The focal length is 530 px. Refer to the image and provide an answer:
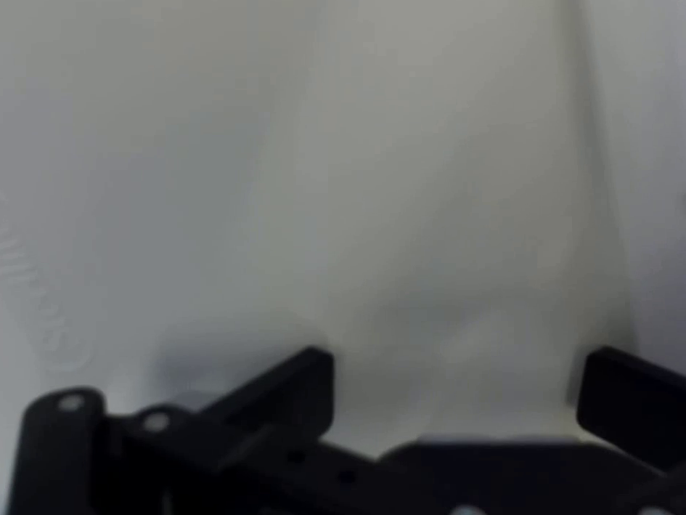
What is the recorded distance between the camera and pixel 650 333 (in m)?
0.150

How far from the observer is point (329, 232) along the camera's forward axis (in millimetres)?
141

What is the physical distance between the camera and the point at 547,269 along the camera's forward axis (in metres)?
0.147

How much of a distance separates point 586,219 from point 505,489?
8.4 cm

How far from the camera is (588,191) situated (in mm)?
141

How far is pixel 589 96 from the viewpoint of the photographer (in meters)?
0.134

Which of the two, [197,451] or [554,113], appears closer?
[197,451]

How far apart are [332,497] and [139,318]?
3.42 inches

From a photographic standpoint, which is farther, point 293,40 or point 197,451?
point 293,40

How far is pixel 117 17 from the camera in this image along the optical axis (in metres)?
0.121

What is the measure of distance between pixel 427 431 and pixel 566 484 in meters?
0.075

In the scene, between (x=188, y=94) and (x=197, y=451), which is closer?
(x=197, y=451)

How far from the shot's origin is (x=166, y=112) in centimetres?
12.8

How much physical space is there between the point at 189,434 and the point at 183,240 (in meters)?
0.057

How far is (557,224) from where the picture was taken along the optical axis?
0.144m

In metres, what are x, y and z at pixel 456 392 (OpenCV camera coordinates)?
(0.033, 0.040, 0.156)

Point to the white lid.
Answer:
(429, 213)

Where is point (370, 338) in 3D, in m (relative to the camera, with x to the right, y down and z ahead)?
(0.008, 0.023, 0.151)
